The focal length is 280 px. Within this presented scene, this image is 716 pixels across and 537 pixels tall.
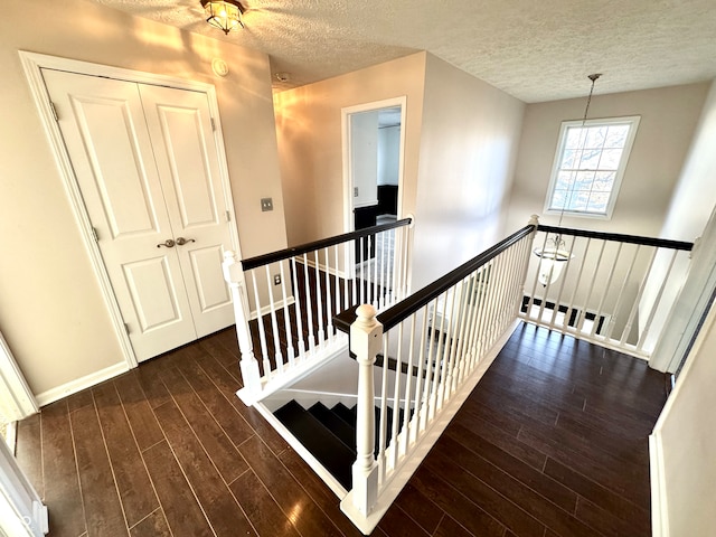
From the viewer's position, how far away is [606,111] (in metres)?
4.05

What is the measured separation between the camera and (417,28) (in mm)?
2018

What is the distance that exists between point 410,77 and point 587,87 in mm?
2794

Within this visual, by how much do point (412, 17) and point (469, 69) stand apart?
4.47 feet

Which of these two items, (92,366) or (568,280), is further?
(568,280)

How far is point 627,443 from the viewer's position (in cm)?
157

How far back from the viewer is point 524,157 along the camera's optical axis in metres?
4.89

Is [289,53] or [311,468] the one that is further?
[289,53]

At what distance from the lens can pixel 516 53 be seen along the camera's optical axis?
247cm

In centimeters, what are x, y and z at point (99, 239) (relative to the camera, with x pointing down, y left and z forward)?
(-20, 179, 192)

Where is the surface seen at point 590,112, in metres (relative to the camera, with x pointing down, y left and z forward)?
(-2.34, -3.49, 4.16)

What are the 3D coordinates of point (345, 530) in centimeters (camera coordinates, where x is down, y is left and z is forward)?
(113, 6, 119)

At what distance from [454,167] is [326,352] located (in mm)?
2546

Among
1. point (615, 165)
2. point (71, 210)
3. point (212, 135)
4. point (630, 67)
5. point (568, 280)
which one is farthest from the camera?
point (568, 280)

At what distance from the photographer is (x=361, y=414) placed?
107 cm

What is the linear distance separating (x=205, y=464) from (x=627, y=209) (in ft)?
19.5

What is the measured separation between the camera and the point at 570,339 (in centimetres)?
243

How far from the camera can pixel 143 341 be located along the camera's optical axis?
221 centimetres

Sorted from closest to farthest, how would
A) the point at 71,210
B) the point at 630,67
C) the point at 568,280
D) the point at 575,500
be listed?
the point at 575,500 < the point at 71,210 < the point at 630,67 < the point at 568,280

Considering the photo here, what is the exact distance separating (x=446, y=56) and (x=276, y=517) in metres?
3.52

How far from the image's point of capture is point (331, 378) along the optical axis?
8.05 ft

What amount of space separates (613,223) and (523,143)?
75.7 inches

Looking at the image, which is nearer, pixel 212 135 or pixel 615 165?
pixel 212 135
